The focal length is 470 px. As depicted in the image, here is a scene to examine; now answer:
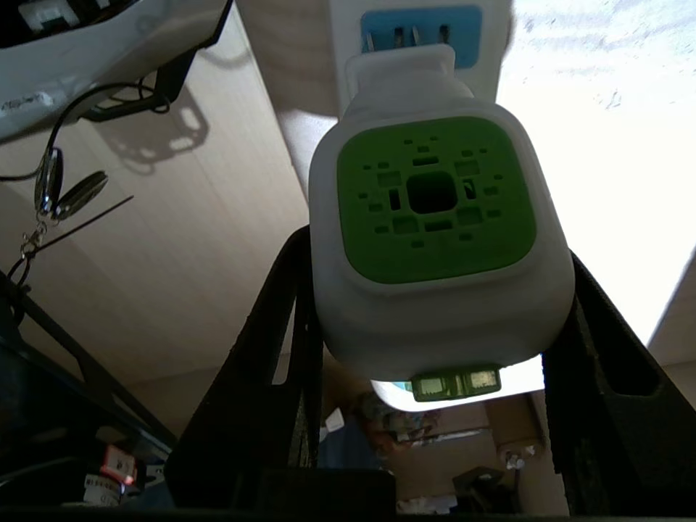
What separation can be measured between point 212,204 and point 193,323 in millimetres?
501

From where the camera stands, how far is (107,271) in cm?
134.8

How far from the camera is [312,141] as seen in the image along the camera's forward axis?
19.6 centimetres

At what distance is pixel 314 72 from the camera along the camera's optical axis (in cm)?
17.4

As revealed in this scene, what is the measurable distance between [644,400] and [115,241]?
1.366m

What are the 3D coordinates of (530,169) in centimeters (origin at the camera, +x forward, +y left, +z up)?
(9.4, -3.8, 1.9)

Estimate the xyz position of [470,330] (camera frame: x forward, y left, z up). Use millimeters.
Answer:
(88, -23, -13)

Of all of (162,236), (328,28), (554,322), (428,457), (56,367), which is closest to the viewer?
(554,322)

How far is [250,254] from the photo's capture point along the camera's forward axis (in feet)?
4.341

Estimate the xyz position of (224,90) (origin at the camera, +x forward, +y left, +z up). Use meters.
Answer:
(0.986, 0.254, 0.350)

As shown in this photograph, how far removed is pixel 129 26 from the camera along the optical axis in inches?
26.05

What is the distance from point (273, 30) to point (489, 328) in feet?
0.437

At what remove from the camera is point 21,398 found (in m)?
0.335

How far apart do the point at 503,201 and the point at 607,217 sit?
0.562ft

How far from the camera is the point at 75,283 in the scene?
4.521 feet

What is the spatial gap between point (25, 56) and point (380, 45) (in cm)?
73.6

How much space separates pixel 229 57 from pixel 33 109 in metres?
0.356

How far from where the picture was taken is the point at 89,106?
0.729 metres

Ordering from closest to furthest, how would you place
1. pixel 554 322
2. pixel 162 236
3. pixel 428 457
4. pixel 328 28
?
1. pixel 554 322
2. pixel 328 28
3. pixel 162 236
4. pixel 428 457

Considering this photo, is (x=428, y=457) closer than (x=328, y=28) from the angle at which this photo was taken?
No

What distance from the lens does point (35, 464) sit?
37.8 centimetres

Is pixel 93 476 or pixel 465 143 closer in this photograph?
pixel 465 143

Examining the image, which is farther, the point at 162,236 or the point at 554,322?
the point at 162,236
